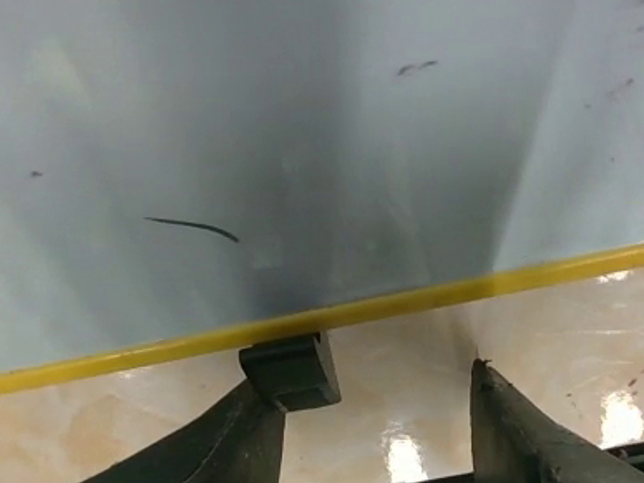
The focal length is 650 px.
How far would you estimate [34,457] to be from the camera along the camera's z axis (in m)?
0.161

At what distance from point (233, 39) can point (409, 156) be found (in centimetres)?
4.0

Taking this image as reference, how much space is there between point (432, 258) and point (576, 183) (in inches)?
1.31

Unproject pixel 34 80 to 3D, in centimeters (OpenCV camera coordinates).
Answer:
(-5.5, -3.0, 13.0)

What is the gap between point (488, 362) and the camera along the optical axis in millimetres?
146

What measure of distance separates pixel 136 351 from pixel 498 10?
0.343 feet

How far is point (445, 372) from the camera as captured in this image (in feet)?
0.484

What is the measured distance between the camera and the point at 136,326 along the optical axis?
0.147 meters

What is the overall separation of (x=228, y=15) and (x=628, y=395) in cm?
12.2

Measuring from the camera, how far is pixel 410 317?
0.470 ft

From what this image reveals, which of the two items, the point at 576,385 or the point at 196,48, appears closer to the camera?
the point at 196,48

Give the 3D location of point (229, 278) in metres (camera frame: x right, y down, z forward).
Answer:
(-0.020, 0.008, 0.142)

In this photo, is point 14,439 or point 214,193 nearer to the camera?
point 214,193

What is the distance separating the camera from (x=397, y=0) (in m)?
0.122

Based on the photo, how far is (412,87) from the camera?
127mm

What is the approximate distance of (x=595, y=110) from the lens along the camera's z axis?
0.126m

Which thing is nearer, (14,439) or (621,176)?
(621,176)

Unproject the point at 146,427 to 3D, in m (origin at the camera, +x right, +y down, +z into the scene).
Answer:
(-0.042, 0.045, 0.156)

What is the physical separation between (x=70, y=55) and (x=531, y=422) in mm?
106

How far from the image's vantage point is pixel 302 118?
130 millimetres

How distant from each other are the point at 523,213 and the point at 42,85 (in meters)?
0.098
